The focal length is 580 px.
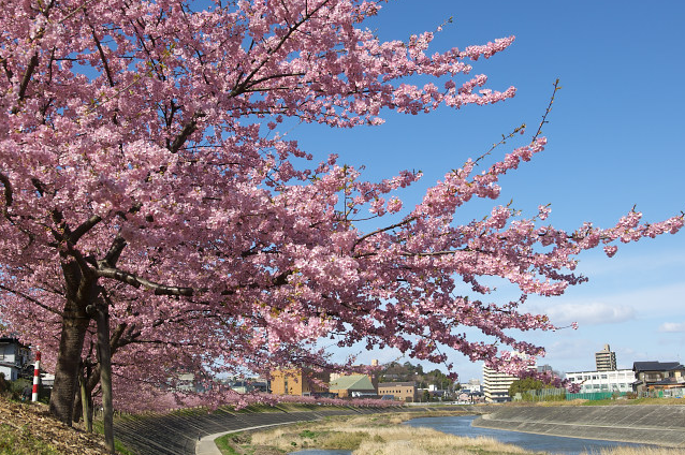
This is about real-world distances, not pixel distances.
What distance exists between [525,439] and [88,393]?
62992 millimetres

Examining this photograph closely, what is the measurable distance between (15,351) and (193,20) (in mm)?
64038

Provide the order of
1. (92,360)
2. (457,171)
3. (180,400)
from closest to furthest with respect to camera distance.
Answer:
(457,171)
(92,360)
(180,400)

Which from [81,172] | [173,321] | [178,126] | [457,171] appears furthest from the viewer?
[173,321]

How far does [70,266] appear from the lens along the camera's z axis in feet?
36.1

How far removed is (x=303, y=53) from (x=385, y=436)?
62.4 m

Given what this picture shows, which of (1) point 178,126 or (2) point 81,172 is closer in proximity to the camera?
(2) point 81,172

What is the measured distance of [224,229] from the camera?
8.36 meters

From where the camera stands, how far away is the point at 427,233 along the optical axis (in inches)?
362

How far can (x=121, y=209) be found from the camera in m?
7.39

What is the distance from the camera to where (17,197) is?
26.6 feet

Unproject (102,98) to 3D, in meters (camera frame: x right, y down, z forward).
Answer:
(-3.97, -2.14, 9.47)

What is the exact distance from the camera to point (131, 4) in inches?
386

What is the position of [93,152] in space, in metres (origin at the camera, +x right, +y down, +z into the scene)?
(-3.23, -0.97, 7.45)

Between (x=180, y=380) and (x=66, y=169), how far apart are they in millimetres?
13624

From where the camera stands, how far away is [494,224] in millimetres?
9497

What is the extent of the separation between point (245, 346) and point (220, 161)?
15.4ft

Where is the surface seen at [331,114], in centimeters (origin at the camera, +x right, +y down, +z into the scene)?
(-22, -222, 1131)

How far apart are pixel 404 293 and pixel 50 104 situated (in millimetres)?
7355

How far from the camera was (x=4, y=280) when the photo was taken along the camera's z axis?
50.1 feet

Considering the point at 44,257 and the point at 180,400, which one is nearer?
the point at 44,257

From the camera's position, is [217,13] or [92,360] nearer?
[217,13]

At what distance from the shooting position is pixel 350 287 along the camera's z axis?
845 centimetres
